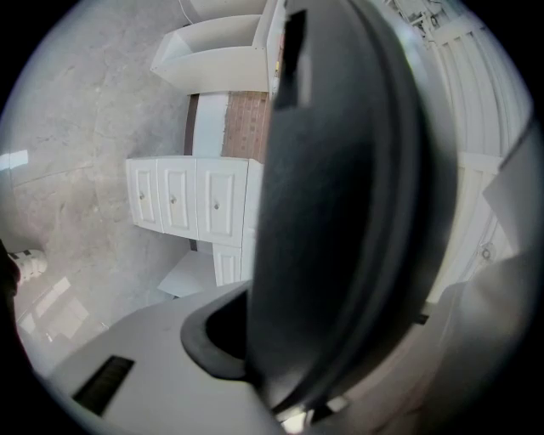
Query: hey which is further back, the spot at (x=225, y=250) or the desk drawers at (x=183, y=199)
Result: The spot at (x=225, y=250)
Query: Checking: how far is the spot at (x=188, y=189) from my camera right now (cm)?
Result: Approximately 48.8 cm
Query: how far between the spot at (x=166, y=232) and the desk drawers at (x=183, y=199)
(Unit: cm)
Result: Approximately 24.6 cm
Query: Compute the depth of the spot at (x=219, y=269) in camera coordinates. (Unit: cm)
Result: Approximately 63.1 cm
